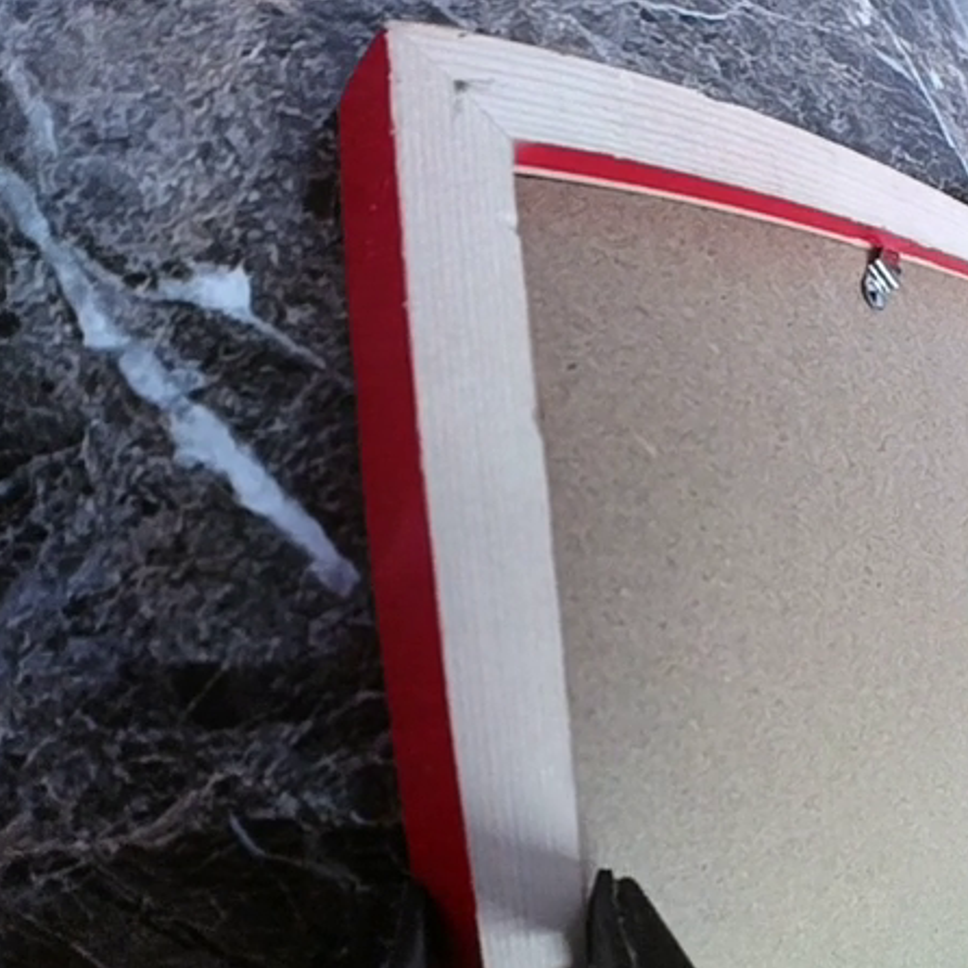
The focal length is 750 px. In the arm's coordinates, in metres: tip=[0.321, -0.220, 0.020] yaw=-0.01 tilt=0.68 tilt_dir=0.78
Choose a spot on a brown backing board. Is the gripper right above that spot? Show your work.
Brown backing board: pixel (860, 539)
Going straight down, the gripper lands at: (508, 913)
Gap right in the picture ≈ 0.086 m
Gap up in the picture ≈ 0.051 m
Picture right, in the arm's axes = (cos(yaw), sin(yaw)) = (cos(-0.01), sin(-0.01)) = (1.000, -0.010)
Picture up, in the arm's axes = (-sin(yaw), cos(yaw)) = (0.010, 1.000)
Move = gap right * picture right + gap up * picture up = 0.086 * (1.000, -0.010) + 0.051 * (0.010, 1.000) = (0.087, 0.050) m
Target = tip + move = (0.321, -0.220) + (0.087, 0.050) = (0.408, -0.170) m
Distance to move = sqrt(0.087^2 + 0.050^2) = 0.100 m
Lined up (within 0.02 m)? 0.100 >= 0.02, so no
